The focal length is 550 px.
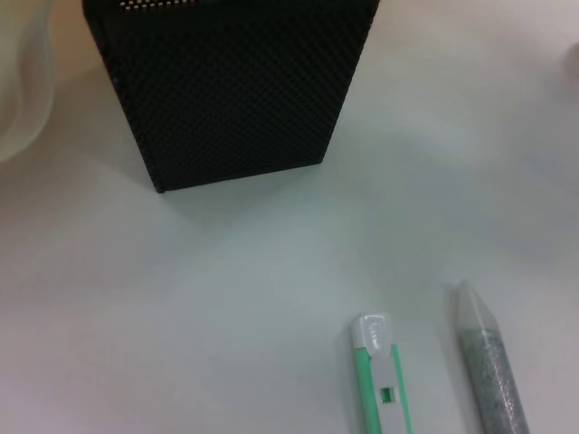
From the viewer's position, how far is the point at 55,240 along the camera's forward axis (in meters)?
0.212

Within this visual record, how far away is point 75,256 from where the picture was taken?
0.692 feet

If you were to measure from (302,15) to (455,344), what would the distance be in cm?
13.6

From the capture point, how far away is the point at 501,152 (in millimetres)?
240

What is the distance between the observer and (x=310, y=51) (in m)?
0.154

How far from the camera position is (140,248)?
0.214 m

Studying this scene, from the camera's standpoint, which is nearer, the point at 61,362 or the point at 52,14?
the point at 61,362

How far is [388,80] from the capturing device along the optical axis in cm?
24.8

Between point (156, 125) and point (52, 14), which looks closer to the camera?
point (156, 125)

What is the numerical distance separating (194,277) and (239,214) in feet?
0.101

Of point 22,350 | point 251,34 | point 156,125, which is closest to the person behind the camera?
point 251,34

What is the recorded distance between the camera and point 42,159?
0.223 m

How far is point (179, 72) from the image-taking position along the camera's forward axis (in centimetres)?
14.9

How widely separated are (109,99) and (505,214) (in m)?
0.173

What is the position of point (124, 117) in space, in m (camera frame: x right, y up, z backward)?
(-0.067, 0.043, -0.232)

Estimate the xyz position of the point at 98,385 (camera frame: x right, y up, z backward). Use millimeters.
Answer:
(-65, -59, -195)

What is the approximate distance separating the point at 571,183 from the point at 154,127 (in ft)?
0.576

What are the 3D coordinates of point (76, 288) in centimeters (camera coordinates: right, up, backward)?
(-7.7, -2.6, -20.7)

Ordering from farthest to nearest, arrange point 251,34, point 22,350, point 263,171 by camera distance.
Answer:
point 263,171, point 22,350, point 251,34

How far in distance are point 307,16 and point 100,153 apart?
0.121 metres

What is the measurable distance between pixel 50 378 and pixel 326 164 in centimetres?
13.3

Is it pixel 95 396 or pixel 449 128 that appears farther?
pixel 449 128

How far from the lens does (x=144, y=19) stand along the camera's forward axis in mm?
128
